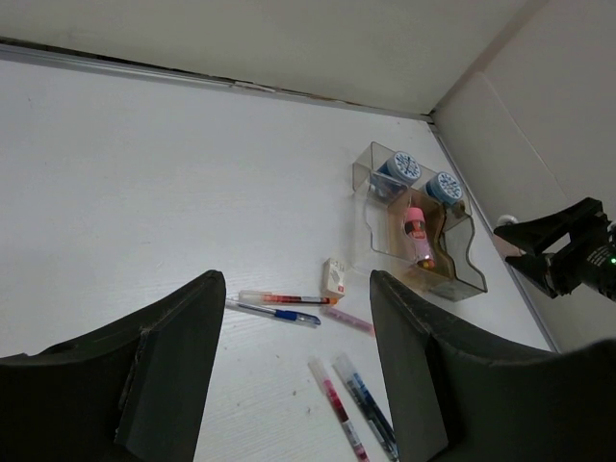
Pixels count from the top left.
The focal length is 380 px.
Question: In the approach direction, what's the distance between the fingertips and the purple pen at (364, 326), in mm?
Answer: 158 millimetres

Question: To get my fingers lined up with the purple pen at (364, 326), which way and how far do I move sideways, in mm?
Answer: 83 millimetres right

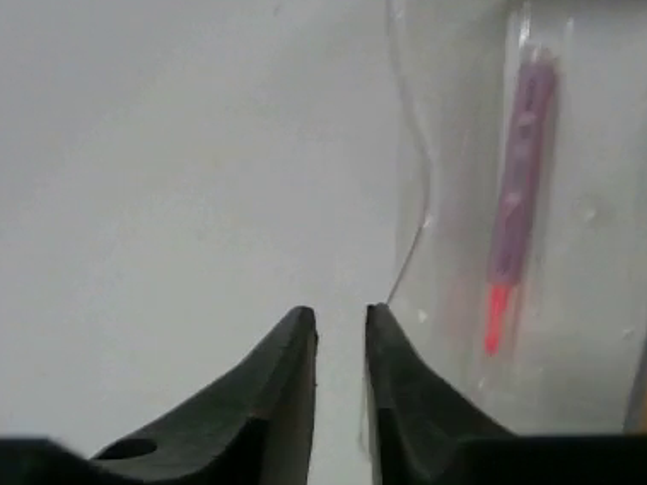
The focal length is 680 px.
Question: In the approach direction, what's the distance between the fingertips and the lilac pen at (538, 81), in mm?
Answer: 103 millimetres

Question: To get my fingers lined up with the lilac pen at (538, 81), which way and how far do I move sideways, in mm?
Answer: 64 millimetres right

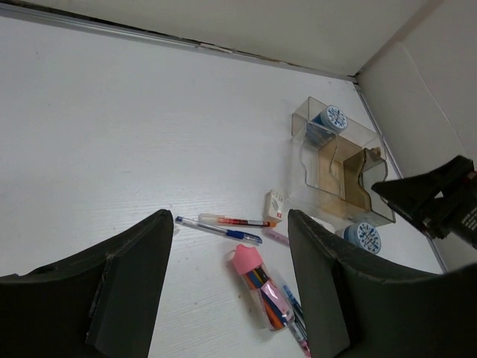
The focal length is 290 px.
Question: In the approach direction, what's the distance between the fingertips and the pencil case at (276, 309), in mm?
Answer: 40 millimetres

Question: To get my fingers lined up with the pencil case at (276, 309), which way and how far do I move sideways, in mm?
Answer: 57 millimetres right

